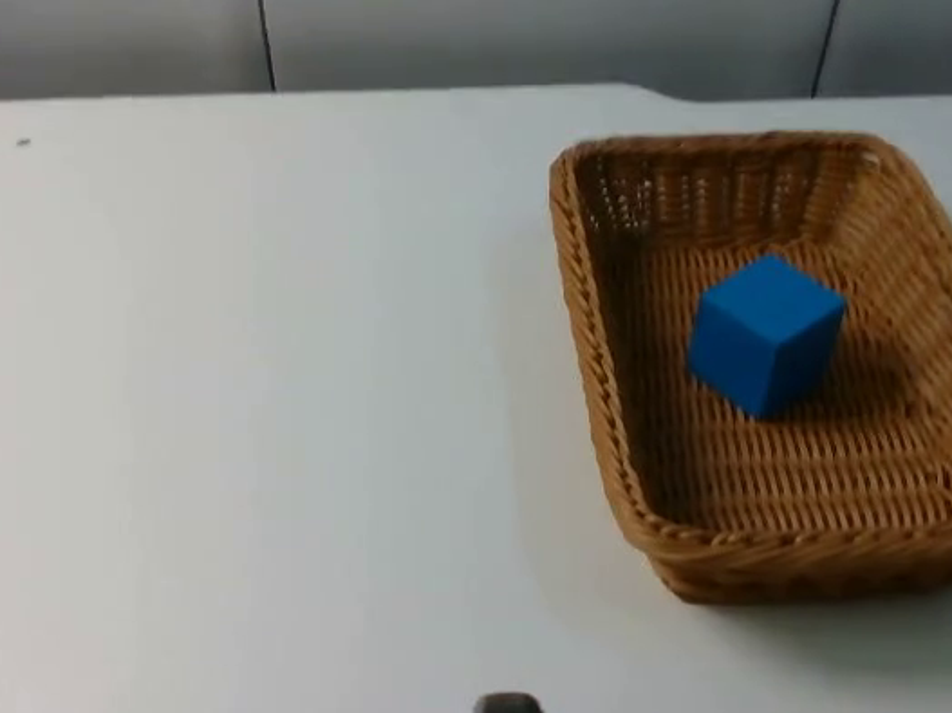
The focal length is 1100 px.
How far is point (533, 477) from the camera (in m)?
0.54
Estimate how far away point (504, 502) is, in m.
0.53
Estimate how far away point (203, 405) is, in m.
0.58
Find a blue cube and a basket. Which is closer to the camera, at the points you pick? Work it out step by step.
Blue cube: at (765, 334), depth ≈ 51.9 cm
Basket: at (622, 470), depth ≈ 46.0 cm
Comparison: 46.0 < 51.9
Closer: basket
